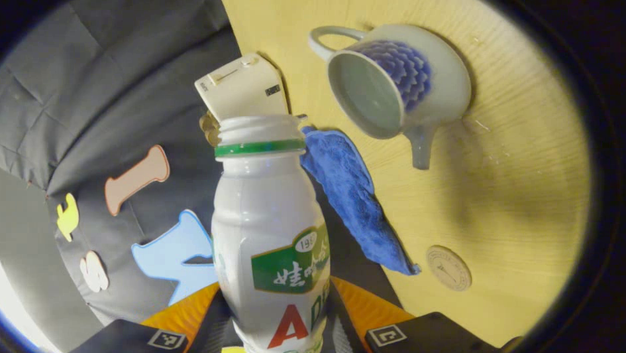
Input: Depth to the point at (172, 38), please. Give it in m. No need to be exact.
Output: 0.39 m
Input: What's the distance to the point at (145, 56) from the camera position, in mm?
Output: 367 mm
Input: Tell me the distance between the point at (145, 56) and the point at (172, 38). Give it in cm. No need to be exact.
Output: 10 cm
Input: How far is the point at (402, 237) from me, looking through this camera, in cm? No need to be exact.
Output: 30 cm
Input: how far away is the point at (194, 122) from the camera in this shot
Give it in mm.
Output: 453 mm
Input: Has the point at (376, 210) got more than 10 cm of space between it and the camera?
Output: yep
